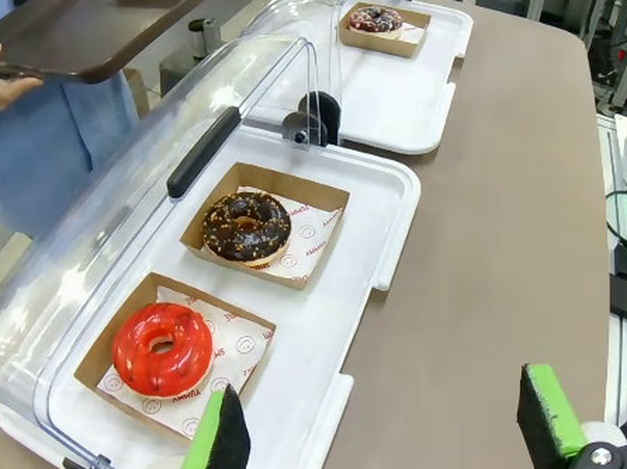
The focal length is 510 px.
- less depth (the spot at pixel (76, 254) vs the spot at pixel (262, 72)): the spot at pixel (76, 254)
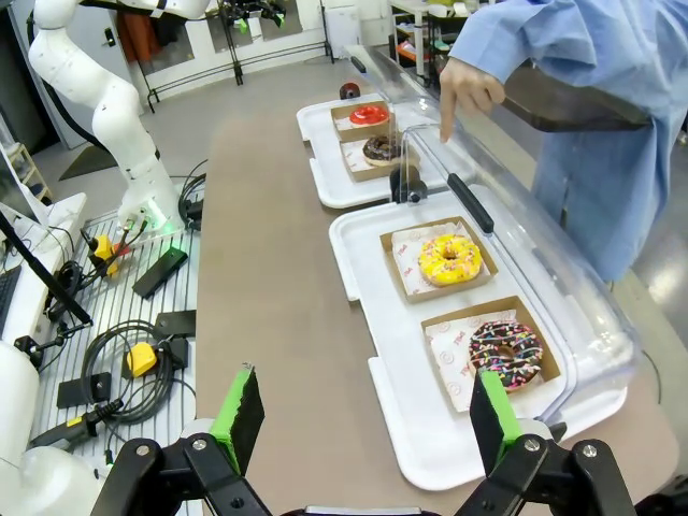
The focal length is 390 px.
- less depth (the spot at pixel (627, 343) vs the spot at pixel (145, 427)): the spot at pixel (627, 343)
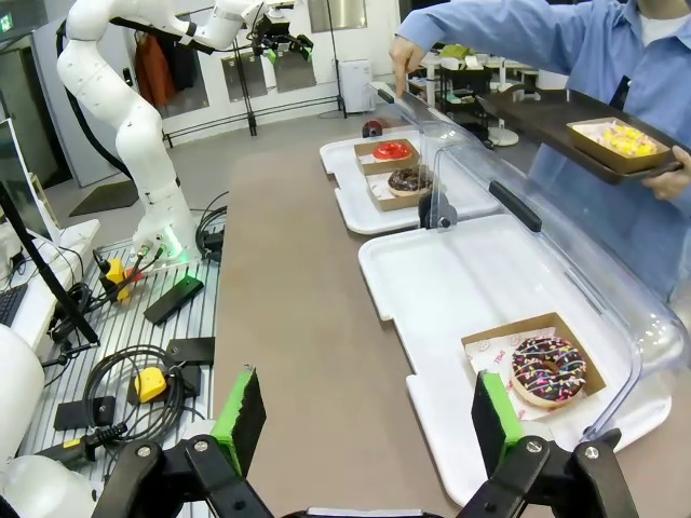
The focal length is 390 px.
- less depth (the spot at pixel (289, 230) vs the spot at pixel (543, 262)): the spot at pixel (543, 262)
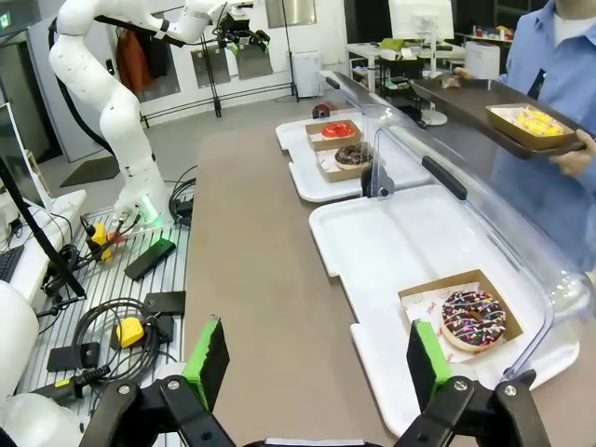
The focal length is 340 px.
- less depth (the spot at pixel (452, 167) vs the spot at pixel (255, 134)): the spot at pixel (452, 167)
